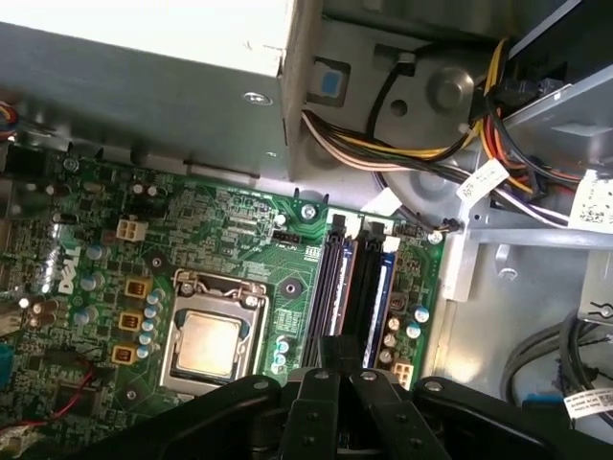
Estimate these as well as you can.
### Along the viewing direction, how far away is point x=487, y=114? Round it. Reply in plain English.
Point x=487, y=114 has a depth from the camera of 18 centimeters.

### Any idea how far point x=25, y=390 is from point x=463, y=203? Round it. Reply in plain English.
The estimated distance from point x=463, y=203 to point x=25, y=390 is 27 centimeters.

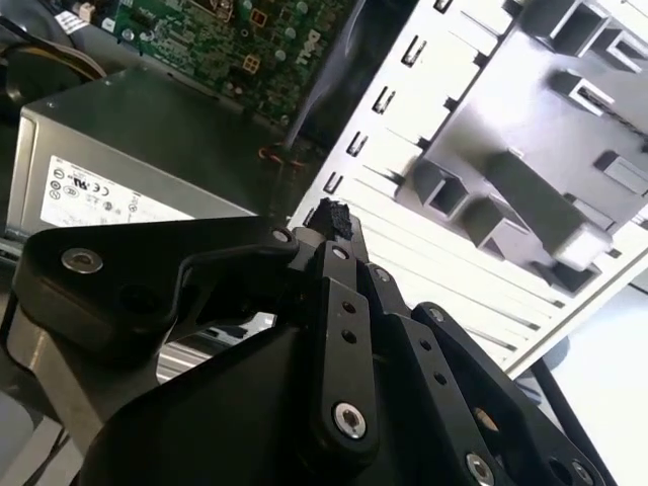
### Along the viewing direction, how far away is point x=351, y=425? Round it. Reply in plain English.
Point x=351, y=425 has a depth from the camera of 6 centimeters.

### Any idea how far point x=226, y=406 is from point x=241, y=144? Round it. Reply in plain English.
The estimated distance from point x=241, y=144 to point x=226, y=406 is 25 centimeters.

